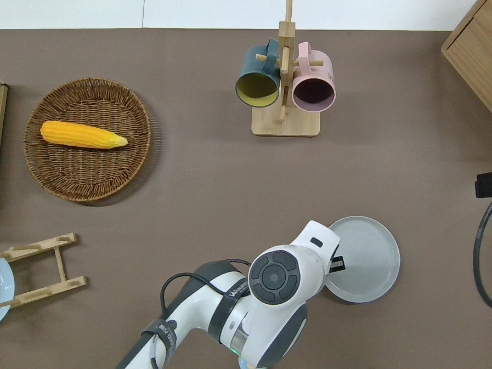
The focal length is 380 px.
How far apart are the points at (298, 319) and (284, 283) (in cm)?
7.5
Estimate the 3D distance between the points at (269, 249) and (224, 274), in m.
0.10
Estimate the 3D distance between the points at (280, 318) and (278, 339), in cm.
3.1
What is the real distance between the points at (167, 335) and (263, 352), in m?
0.13
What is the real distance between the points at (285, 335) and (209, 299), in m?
0.12
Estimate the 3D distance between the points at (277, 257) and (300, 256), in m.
0.03
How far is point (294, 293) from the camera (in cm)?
48.8
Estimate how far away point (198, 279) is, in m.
0.55
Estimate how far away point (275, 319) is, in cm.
50.2
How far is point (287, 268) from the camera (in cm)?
49.6
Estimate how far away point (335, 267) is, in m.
0.75
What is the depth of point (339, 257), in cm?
74.2
